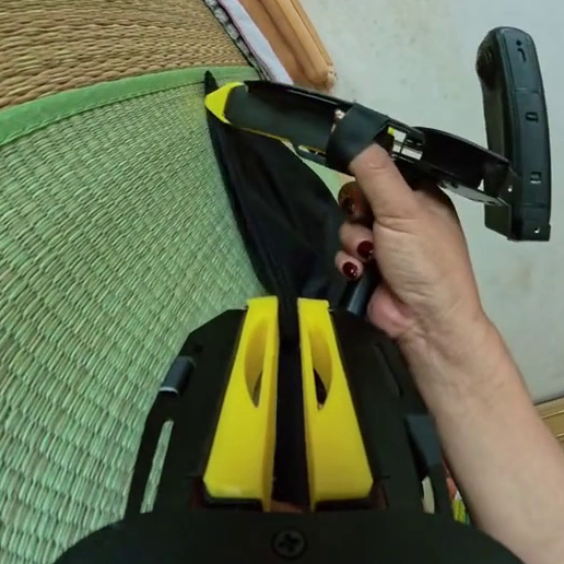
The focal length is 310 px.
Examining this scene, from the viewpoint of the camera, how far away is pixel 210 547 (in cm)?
4.2

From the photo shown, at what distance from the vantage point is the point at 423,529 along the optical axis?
4.2 cm

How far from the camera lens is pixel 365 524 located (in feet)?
0.148

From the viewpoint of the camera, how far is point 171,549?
0.134ft

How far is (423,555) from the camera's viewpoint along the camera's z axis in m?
0.038

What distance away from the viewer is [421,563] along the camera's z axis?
0.121 ft

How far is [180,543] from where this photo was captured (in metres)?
0.042

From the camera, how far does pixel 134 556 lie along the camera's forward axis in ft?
0.125

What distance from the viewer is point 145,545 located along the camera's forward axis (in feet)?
0.133

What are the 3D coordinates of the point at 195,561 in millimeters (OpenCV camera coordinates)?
(-16, 49, 39)
